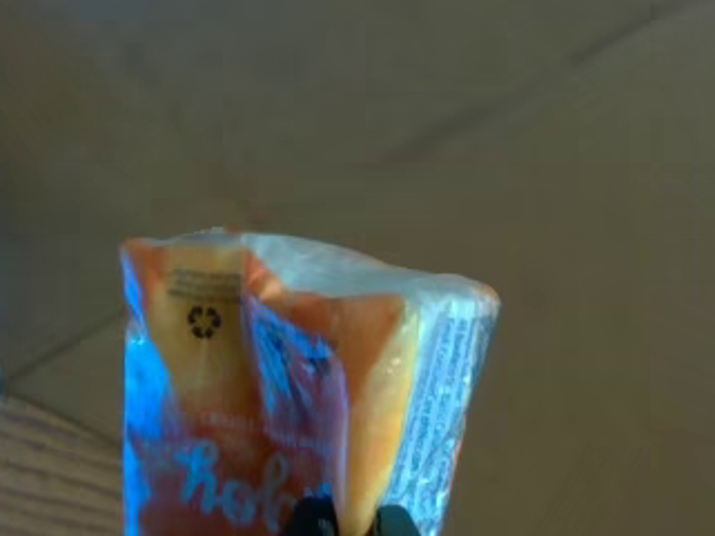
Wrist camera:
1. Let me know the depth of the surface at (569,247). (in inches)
about 9.9 inches
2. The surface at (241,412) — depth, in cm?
about 10.8 centimetres
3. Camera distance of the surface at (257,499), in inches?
about 4.3 inches
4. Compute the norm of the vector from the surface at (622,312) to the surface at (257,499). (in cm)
about 21.0 centimetres
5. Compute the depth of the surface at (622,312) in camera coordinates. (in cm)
about 28.0 centimetres
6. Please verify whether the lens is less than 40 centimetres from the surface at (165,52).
yes
